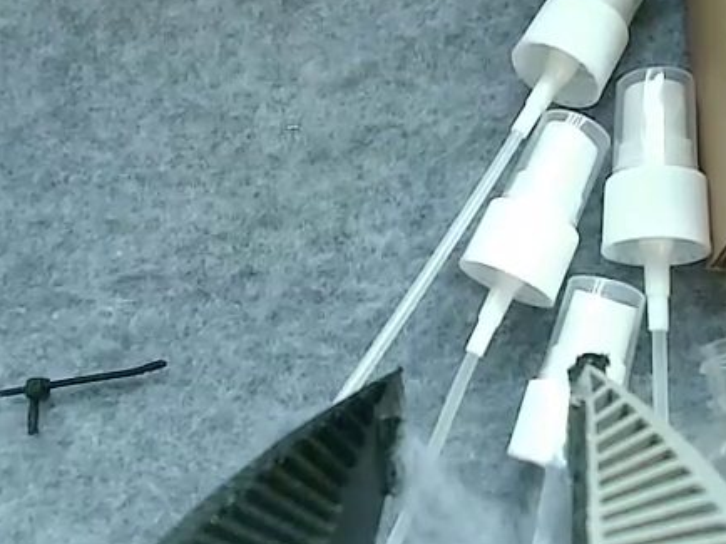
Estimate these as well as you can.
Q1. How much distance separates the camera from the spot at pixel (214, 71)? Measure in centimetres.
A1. 21.1 centimetres

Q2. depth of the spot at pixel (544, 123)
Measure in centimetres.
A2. 17.6 centimetres

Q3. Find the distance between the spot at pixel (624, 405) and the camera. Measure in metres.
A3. 0.118 metres

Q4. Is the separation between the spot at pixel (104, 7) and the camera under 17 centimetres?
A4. no

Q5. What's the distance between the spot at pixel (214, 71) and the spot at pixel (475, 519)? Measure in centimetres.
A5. 13.5 centimetres

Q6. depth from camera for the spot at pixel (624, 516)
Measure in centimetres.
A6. 9.3 centimetres

